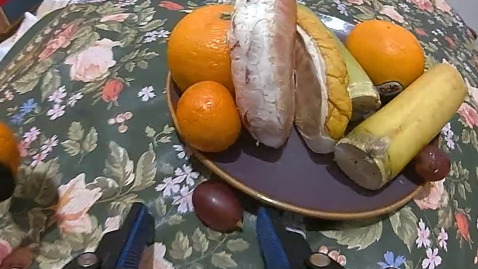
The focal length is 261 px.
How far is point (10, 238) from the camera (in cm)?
11.4
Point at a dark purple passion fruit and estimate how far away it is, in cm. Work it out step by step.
Location: (217, 211)
Edge pixels: (201, 183), (234, 231)
Apparent size = √((234 − 201)² + (231 − 183)²) = 58 px
Actual size ≈ 2.8 cm
Depth = focal length × actual size ÷ apparent size = 261 × 2.8 ÷ 58 = 12.6 cm
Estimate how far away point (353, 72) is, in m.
0.123
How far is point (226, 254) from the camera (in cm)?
11.3
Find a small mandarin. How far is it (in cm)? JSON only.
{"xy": [208, 116], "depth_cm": 11.2}
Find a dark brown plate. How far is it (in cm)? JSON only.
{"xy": [296, 181], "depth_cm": 12.4}
